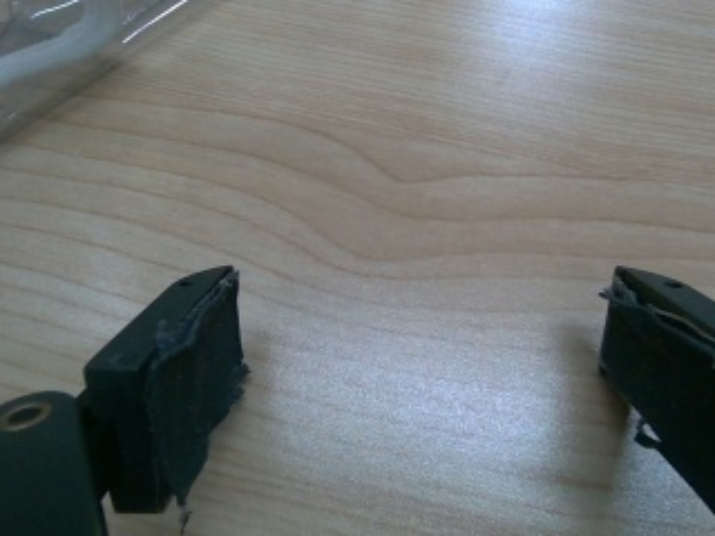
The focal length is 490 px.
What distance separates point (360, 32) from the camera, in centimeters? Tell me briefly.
The z-distance from the camera to point (360, 32) is 17.7 cm.
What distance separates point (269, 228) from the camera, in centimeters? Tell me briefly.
The z-distance from the camera to point (269, 228) is 14.3 cm.
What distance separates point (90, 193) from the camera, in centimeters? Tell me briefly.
The z-distance from the camera to point (90, 193) is 15.0 cm.
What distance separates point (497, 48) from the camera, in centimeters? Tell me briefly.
The z-distance from the camera to point (497, 48) is 17.1 cm.
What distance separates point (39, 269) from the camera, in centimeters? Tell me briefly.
The z-distance from the camera to point (39, 269) is 13.9 cm.
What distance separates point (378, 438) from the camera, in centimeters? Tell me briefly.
The z-distance from the camera to point (378, 438) is 11.7 cm.
